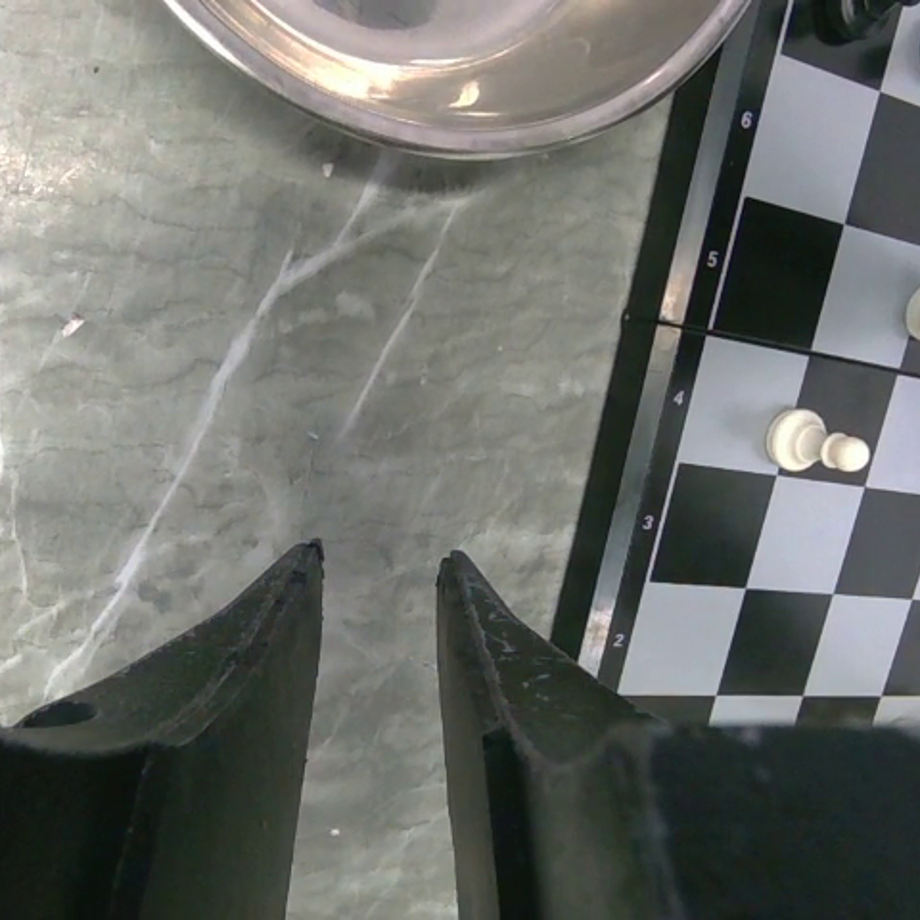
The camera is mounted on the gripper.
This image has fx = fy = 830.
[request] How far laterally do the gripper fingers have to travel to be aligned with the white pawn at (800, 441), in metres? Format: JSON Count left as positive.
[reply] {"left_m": -0.103}
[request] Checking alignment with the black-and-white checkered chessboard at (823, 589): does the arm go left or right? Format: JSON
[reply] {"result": "right"}
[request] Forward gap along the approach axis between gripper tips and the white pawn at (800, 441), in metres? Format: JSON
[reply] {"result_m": 0.055}
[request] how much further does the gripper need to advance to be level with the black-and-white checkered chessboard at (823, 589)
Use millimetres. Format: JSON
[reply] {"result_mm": 39}
